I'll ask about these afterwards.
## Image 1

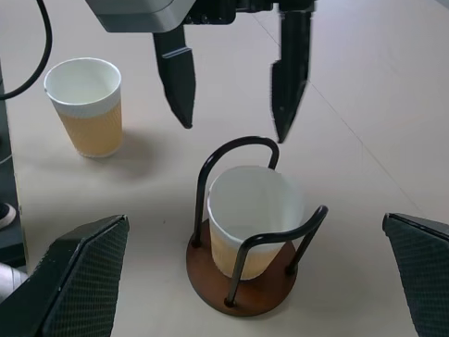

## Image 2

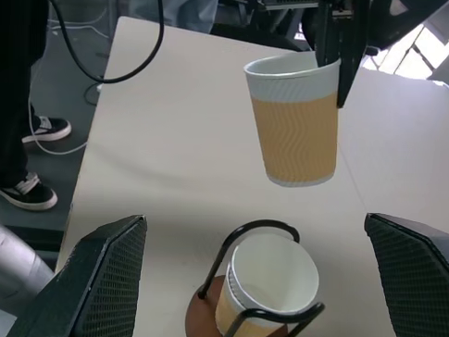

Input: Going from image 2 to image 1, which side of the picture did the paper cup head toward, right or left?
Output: left
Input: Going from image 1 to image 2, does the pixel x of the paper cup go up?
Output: yes
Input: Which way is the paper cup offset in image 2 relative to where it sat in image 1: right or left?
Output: right
